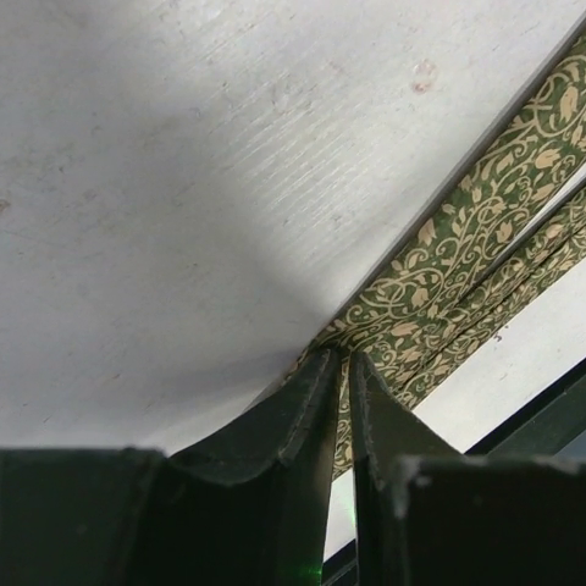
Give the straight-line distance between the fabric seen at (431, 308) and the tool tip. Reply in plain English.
From the end effector fingertips to the fabric seen at (431, 308) it is 3.1 cm.

